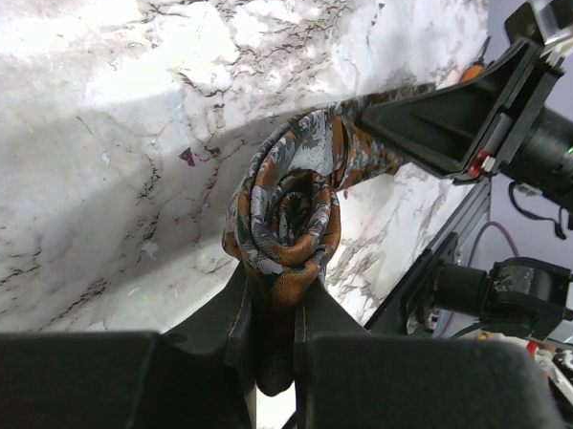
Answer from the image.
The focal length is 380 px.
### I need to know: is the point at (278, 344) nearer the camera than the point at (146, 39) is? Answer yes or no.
yes

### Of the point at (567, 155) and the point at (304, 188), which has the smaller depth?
the point at (304, 188)

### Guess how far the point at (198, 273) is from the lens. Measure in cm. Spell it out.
nineteen centimetres

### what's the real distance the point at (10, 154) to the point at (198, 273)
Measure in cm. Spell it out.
ten centimetres

